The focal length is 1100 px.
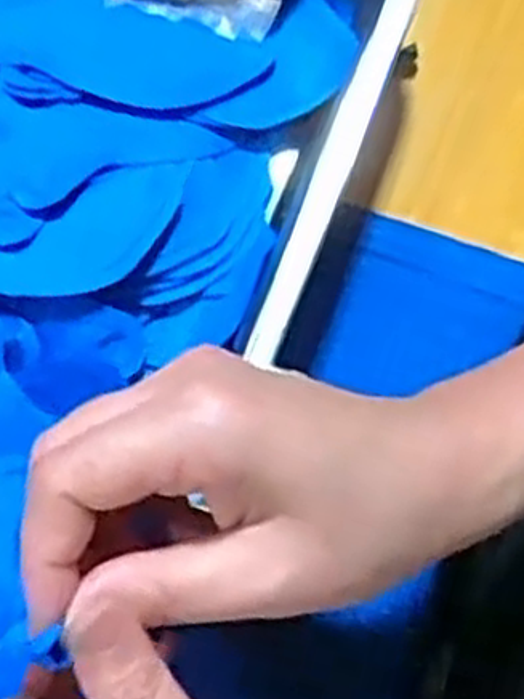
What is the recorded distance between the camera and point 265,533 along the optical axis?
262mm

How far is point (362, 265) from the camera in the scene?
1.400 feet

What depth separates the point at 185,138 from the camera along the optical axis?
412 millimetres

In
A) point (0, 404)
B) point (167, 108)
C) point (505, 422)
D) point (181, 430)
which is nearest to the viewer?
point (181, 430)

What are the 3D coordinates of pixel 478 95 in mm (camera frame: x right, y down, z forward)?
(87, -102, 456)

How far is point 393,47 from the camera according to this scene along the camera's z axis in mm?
413

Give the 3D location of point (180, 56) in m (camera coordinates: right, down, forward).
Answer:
(-0.032, -0.112, 0.431)

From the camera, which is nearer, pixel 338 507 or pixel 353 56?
pixel 338 507

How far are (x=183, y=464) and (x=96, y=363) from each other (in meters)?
0.138

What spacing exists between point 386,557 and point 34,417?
0.155 meters

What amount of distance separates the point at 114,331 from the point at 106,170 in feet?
0.189

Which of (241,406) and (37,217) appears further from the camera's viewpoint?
(37,217)

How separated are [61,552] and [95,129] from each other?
19.8 cm

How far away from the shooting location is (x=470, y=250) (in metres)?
0.425

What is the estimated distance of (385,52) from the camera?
0.415m

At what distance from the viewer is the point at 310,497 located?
25.9 centimetres

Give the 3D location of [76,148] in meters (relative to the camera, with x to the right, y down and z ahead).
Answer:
(-0.067, -0.072, 0.398)

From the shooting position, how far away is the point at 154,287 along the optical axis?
1.301 feet

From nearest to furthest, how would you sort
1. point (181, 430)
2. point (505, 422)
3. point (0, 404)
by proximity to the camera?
point (181, 430), point (505, 422), point (0, 404)

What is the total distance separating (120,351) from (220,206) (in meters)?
0.067

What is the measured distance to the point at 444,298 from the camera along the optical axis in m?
0.422

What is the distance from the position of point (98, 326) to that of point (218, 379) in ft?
0.428

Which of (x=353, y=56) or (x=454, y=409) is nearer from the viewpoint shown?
(x=454, y=409)
